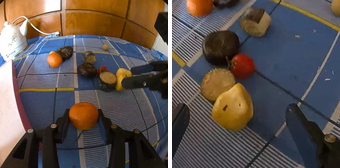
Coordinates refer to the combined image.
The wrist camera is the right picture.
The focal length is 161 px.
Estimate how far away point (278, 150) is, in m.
0.127
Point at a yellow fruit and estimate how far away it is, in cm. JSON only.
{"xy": [233, 110], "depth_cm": 11.3}
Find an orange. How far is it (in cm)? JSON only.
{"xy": [199, 4], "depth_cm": 20.9}
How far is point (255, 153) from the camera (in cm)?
13.0
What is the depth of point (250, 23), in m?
0.176
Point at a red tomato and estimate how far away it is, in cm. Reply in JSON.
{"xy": [242, 65], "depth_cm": 15.7}
